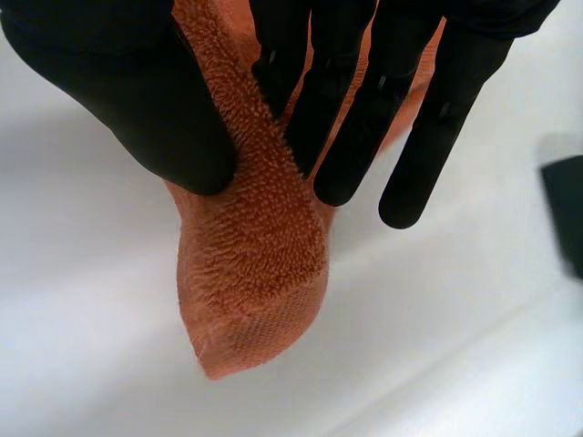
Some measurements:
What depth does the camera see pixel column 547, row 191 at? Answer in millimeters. Close to 302 mm.
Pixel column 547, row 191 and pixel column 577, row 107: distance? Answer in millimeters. About 82 mm.
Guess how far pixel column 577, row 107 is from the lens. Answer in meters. It's 0.313 m away.
